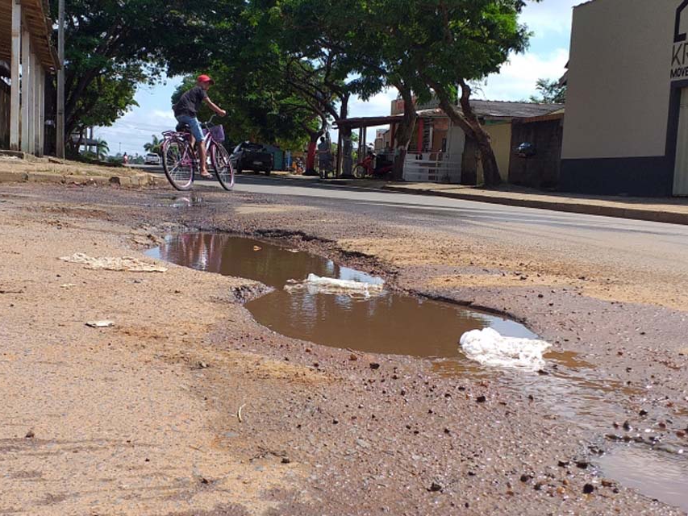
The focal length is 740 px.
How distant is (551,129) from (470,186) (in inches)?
151

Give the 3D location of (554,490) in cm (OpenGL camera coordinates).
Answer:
(57, -64, -200)

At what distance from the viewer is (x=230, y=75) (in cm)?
3702

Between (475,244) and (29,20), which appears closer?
(475,244)

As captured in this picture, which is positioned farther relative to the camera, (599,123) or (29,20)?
(599,123)

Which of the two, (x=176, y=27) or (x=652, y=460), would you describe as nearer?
(x=652, y=460)

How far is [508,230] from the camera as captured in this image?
28.9 ft

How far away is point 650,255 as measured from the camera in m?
6.90

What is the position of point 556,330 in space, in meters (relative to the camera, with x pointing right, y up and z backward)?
(1.11, -0.38, -3.84)

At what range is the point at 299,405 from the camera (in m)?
2.54

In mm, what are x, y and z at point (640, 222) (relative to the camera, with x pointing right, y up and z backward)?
(4924, 582, -12139)

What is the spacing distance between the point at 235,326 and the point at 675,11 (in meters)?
19.3

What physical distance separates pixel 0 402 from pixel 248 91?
4075 cm

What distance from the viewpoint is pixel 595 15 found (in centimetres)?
2235

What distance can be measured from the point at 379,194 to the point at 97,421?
1538 centimetres

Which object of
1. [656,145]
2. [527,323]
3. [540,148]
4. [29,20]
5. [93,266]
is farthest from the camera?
[540,148]

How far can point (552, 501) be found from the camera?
1.94 m

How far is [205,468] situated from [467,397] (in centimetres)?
110

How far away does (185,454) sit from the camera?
6.92ft

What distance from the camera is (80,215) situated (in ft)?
24.8

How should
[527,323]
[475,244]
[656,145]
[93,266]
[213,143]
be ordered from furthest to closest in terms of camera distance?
1. [656,145]
2. [213,143]
3. [475,244]
4. [93,266]
5. [527,323]

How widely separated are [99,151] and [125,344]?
6285cm

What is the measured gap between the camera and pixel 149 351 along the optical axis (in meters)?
3.06
